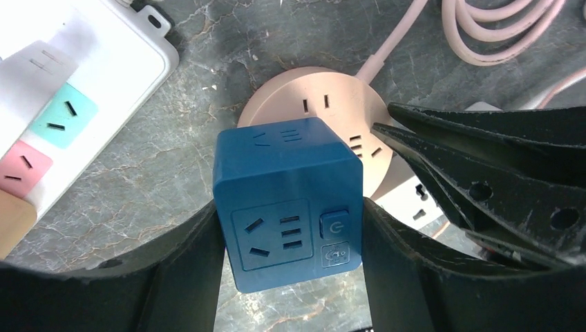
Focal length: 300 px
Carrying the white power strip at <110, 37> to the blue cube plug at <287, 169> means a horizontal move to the right in the frame.
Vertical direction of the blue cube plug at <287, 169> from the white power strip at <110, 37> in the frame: down
